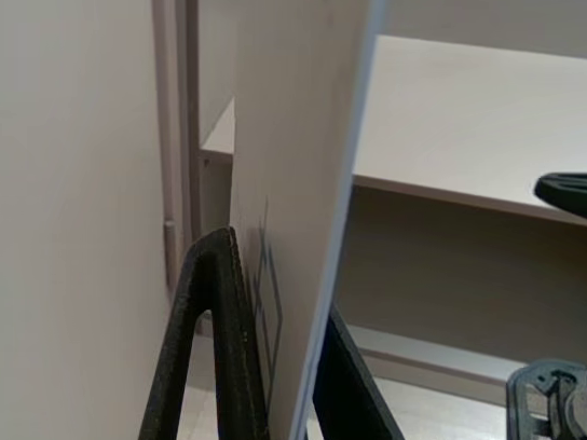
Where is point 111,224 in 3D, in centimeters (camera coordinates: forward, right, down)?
(82.0, -21.7, 0.5)

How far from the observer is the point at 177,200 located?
1007mm

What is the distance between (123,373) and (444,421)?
52.4cm

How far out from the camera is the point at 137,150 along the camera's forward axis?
0.87 meters

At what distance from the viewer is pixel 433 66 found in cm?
126.5

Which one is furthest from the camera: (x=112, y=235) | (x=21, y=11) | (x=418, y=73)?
(x=418, y=73)

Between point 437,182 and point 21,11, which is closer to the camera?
point 21,11

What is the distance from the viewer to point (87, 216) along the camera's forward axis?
29.36 inches

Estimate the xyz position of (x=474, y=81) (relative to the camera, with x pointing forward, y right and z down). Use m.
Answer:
(1.234, 0.288, -0.224)

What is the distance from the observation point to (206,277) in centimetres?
13.4

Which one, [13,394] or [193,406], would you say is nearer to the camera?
[13,394]

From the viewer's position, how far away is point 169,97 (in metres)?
0.92

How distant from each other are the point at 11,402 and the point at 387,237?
893mm

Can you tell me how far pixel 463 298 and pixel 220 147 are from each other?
1.778 ft

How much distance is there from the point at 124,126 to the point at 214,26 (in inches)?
9.67

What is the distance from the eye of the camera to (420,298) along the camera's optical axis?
128.4cm

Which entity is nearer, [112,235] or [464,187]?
[112,235]

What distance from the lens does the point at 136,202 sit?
35.13 inches

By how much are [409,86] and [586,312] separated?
0.51m

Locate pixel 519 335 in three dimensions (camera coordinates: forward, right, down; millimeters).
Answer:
(1247, 375, 199)

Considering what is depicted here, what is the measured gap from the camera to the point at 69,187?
69.3 centimetres

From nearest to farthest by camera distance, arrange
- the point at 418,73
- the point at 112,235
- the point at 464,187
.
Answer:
the point at 112,235 < the point at 464,187 < the point at 418,73

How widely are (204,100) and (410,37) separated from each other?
0.50m
